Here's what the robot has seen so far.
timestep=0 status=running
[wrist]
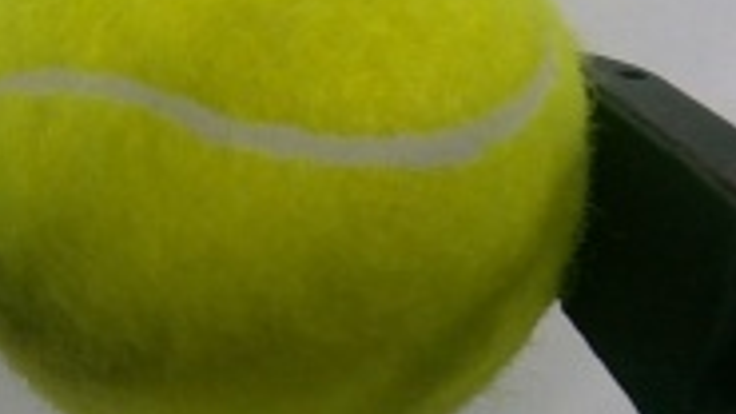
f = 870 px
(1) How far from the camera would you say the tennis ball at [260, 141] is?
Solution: 5.7 cm.
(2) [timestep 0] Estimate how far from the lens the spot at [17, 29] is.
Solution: 6.0 cm.
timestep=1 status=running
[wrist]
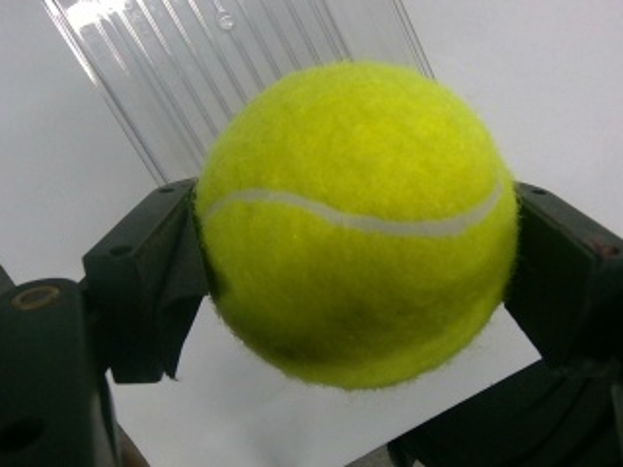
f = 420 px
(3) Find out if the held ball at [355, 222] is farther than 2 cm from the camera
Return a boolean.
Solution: True
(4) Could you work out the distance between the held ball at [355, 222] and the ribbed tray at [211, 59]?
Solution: 17.5 cm.
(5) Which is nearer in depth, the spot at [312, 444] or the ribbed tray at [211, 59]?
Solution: The ribbed tray at [211, 59].
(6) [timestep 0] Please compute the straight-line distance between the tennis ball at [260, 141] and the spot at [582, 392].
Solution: 16.2 cm.
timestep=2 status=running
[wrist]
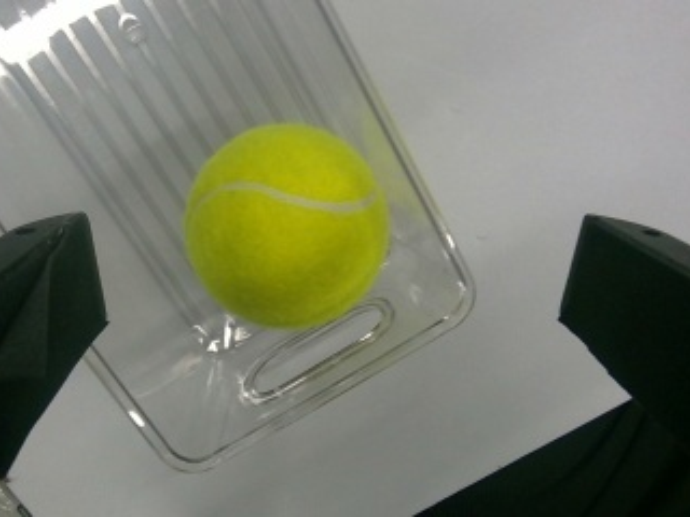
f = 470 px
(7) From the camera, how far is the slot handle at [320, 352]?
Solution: 20.9 cm.
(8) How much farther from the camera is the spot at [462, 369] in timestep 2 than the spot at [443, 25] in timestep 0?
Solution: 16.1 cm.
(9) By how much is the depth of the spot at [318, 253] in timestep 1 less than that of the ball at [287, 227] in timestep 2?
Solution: 6.8 cm.
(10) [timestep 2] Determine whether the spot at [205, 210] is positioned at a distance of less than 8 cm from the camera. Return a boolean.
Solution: False
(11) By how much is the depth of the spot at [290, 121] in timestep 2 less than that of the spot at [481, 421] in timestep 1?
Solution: 13.6 cm.
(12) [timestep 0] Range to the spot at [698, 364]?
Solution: 7.1 cm.
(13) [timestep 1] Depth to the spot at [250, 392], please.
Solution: 24.0 cm.
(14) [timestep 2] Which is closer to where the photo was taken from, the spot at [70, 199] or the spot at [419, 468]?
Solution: The spot at [70, 199].
